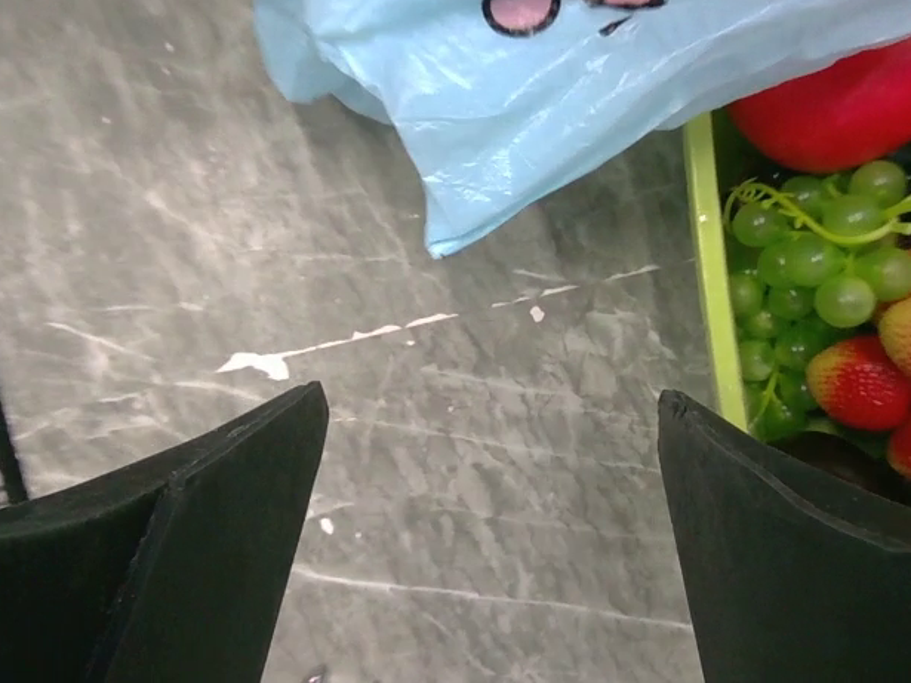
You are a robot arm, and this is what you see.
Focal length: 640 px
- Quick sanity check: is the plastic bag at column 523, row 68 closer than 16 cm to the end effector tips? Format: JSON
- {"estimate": true}
